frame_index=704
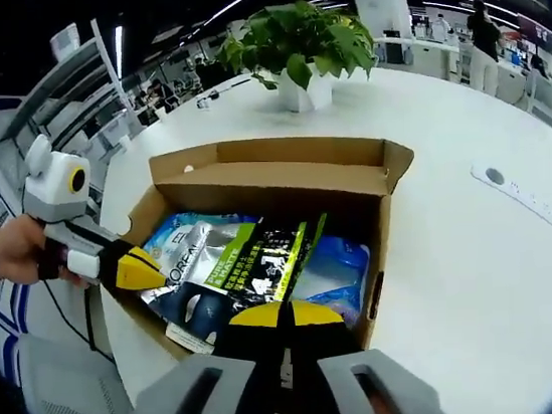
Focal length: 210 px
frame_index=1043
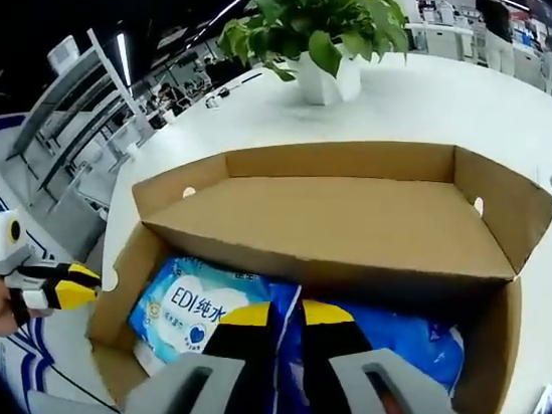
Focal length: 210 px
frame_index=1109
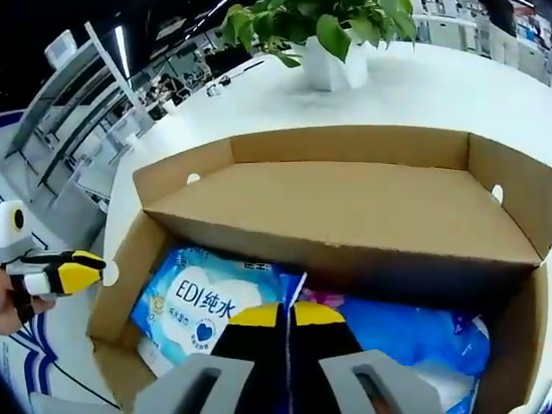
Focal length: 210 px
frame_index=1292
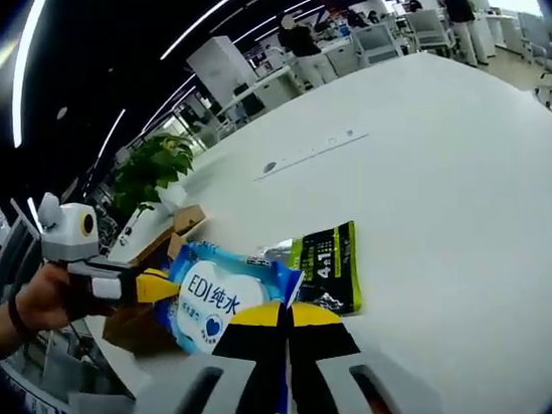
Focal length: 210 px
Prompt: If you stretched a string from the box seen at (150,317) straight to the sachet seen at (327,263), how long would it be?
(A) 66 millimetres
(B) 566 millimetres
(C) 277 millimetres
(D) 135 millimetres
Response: C

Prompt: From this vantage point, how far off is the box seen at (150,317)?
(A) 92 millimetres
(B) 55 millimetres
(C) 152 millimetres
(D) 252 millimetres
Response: D

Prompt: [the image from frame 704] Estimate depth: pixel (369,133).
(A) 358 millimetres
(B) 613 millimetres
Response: A

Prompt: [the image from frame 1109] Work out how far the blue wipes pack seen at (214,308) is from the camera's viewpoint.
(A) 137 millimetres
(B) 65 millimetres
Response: A

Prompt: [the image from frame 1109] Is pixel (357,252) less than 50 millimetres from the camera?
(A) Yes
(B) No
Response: B

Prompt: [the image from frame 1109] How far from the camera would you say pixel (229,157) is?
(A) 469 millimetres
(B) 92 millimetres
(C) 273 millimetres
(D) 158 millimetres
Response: C

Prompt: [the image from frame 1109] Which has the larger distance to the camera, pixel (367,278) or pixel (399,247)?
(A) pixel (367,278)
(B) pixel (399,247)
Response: A

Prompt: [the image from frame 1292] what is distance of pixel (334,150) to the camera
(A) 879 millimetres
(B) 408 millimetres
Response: B

